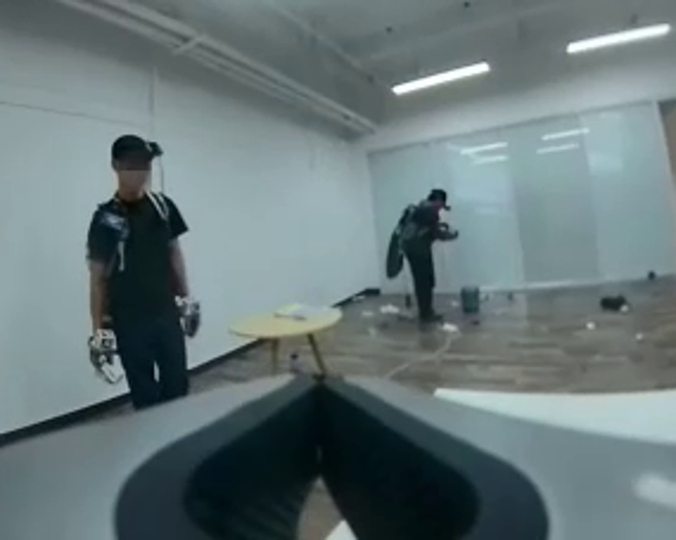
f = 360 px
depth to point x=271, y=169 = 3.67 meters
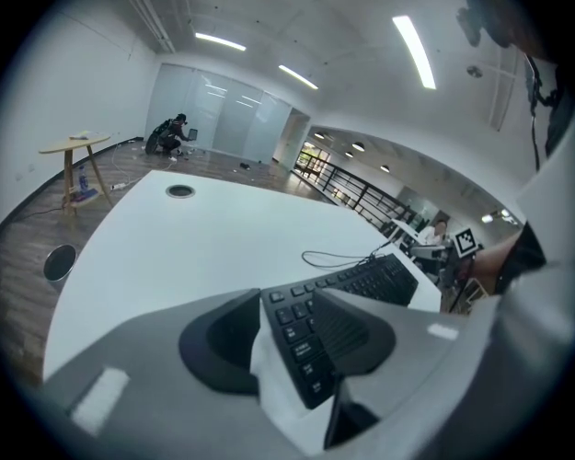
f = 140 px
depth to point x=266, y=180 = 3.06 meters
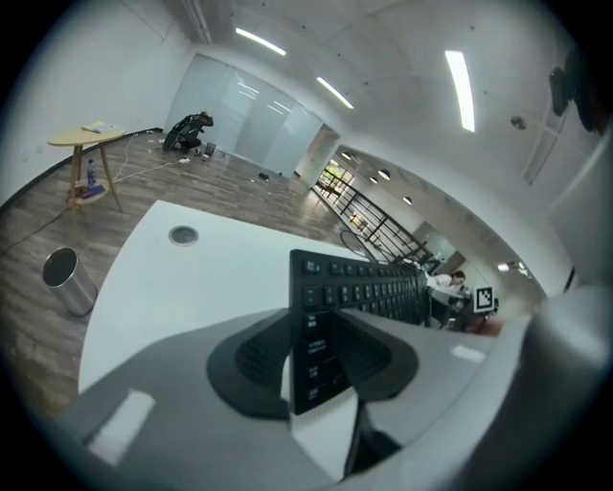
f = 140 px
depth to point x=385, y=124 = 3.19 meters
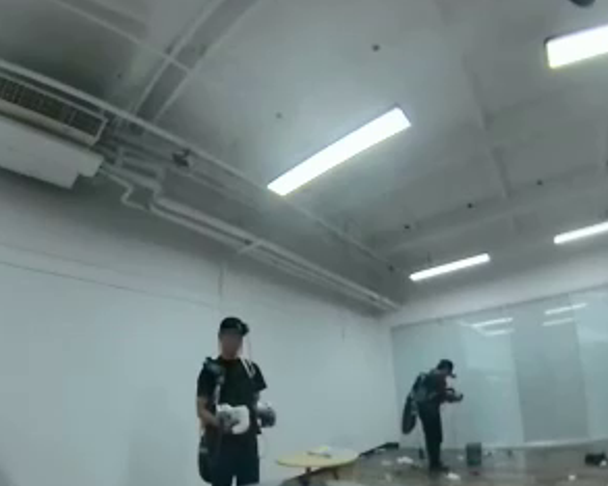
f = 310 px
depth to point x=247, y=123 = 2.93 meters
